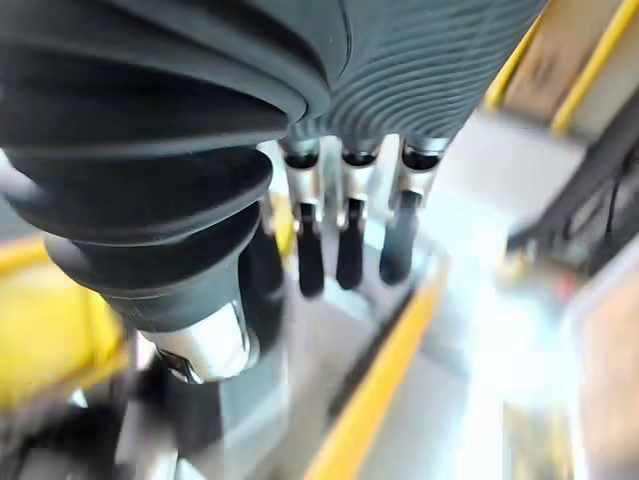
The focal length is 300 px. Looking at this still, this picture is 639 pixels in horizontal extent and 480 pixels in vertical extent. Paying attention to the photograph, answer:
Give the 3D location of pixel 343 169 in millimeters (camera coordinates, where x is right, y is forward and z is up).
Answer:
(12, 116, 32)

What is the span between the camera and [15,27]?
34 millimetres

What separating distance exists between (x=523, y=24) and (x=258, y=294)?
0.362ft

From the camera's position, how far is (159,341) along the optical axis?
93 millimetres

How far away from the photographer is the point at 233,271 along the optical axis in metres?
0.086

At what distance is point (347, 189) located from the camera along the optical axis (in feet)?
0.397

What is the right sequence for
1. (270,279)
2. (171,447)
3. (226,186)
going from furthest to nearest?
(171,447)
(270,279)
(226,186)

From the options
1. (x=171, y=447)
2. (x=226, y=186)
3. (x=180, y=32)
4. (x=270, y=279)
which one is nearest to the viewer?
(x=180, y=32)

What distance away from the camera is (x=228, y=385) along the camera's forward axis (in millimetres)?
164

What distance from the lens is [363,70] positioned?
2.41 inches

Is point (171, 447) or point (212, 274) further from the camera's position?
point (171, 447)

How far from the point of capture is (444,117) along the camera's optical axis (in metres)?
0.080

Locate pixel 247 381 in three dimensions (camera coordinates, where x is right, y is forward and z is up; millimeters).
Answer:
(-35, 165, -70)

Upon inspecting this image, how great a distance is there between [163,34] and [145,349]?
0.541 ft

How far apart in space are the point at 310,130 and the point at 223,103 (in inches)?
1.86

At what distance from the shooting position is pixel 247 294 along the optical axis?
0.122 m

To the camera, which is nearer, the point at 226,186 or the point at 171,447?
the point at 226,186

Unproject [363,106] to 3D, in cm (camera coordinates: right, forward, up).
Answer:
(1.3, 7.4, 3.6)

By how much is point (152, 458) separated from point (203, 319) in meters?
0.141

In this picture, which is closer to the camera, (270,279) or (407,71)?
(407,71)

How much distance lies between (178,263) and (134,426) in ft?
0.526

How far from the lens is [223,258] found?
0.071 m
